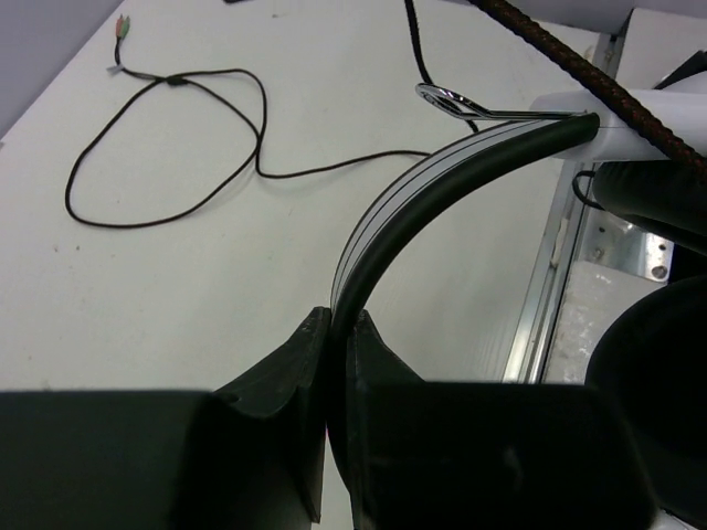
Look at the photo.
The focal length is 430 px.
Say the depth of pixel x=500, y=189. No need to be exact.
492 millimeters
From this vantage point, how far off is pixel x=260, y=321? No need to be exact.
449 millimeters
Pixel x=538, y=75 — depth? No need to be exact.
556 millimeters
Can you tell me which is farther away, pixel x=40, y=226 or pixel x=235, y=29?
Pixel x=235, y=29
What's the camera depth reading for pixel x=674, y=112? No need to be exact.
106 millimeters
